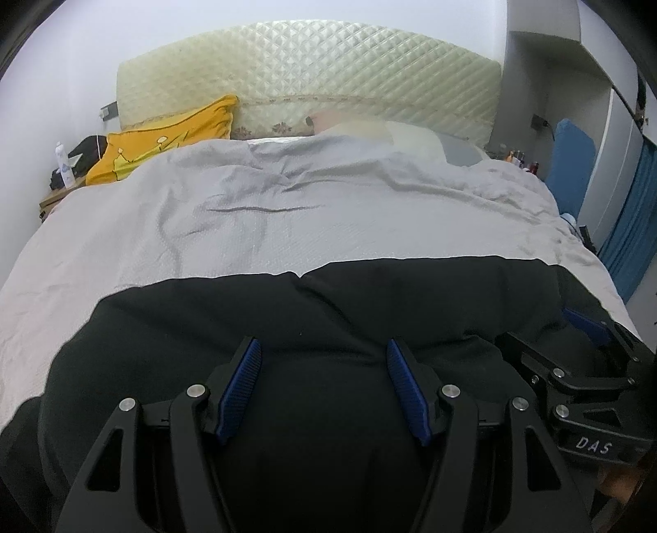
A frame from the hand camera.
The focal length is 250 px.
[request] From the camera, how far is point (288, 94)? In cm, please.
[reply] 78.1
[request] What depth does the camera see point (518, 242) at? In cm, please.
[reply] 40.8
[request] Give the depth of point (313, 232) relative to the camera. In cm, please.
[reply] 40.0
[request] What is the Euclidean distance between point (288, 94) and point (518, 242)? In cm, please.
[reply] 90.0
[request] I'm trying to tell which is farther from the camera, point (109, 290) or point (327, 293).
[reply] point (109, 290)
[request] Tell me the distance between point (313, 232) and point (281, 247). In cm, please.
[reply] 6.0
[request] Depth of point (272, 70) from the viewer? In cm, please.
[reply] 70.6
